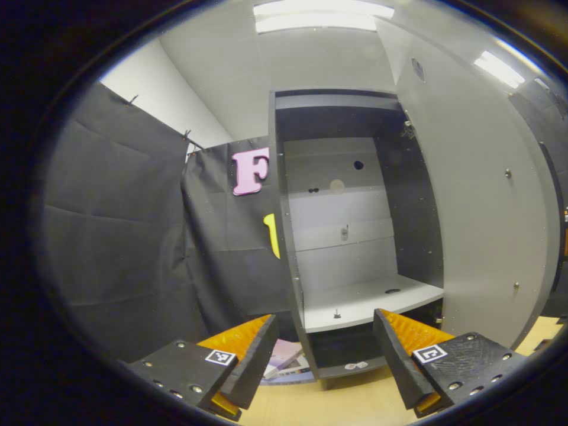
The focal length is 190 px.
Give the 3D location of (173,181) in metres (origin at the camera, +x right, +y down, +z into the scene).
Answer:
(-0.728, -0.226, 1.063)

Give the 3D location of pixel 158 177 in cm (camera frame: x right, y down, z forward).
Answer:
(-76.5, -23.7, 94.2)

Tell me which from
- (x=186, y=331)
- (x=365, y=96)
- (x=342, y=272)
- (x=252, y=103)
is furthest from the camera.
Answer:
(x=252, y=103)

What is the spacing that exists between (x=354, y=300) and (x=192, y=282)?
90.2 centimetres

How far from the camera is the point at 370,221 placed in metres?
0.647

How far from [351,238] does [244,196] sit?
0.705 m

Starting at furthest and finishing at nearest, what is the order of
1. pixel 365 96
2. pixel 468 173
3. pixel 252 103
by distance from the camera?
1. pixel 252 103
2. pixel 365 96
3. pixel 468 173

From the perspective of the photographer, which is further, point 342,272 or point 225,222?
point 225,222

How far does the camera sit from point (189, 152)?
1.355 m

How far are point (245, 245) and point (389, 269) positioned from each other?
0.733m

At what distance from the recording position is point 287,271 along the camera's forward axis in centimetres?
34.9

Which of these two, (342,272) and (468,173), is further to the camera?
(342,272)

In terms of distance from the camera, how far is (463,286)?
24.0 centimetres

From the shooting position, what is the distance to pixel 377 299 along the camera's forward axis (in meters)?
0.420

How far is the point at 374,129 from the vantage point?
59.1cm

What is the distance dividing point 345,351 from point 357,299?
223mm

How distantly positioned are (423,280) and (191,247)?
1129 mm

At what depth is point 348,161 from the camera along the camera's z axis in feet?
2.249

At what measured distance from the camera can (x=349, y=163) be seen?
2.246ft

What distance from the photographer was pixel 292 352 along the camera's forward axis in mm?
536

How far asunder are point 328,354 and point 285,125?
33.40 inches

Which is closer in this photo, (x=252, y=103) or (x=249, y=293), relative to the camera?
(x=249, y=293)

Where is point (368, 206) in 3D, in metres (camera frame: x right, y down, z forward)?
(0.315, -0.027, 0.655)
